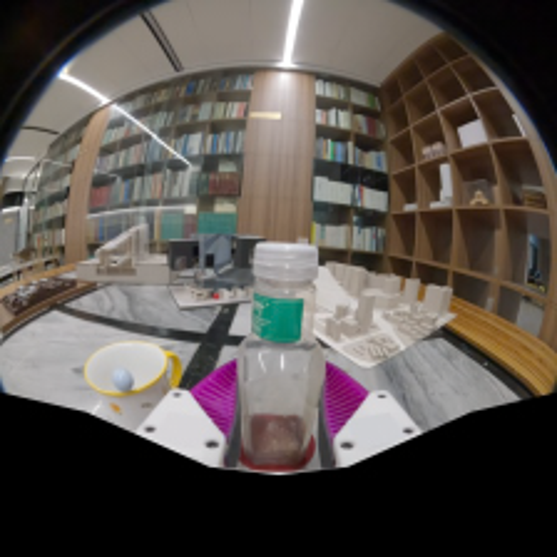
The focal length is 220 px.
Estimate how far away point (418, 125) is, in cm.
139.2
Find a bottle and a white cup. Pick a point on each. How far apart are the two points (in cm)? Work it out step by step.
Bottle: pixel (282, 366), depth ≈ 12.4 cm
White cup: pixel (147, 364), depth ≈ 19.7 cm
Difference in the image plane ≈ 15.6 cm
Depth difference = 19.7 - 12.4 = 7.3 cm
Straight-line distance = sqrt(difference in the image plane^2 + depth difference^2) = sqrt(15.6^2 + 7.3^2) = 17.2 cm
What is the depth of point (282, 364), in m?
0.12
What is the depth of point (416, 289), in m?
0.72
